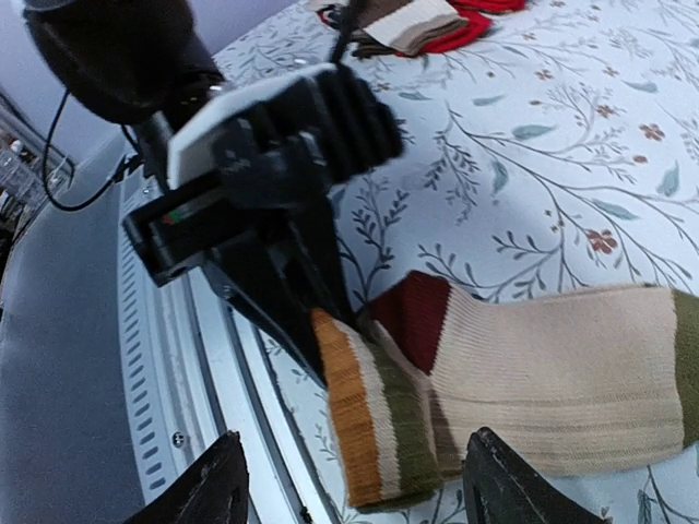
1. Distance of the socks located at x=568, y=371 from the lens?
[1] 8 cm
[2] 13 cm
[2]
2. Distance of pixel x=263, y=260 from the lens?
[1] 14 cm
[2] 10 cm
[1]
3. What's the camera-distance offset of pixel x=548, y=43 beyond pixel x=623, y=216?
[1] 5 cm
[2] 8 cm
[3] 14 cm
[2]
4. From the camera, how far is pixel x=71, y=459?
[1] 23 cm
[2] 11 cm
[1]
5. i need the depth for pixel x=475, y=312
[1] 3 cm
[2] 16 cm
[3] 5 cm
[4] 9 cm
[2]
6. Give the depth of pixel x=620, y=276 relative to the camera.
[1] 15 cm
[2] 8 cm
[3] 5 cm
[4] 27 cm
[1]
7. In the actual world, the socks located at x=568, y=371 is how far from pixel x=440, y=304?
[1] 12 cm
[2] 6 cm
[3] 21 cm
[2]
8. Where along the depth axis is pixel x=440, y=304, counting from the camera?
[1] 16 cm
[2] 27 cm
[1]
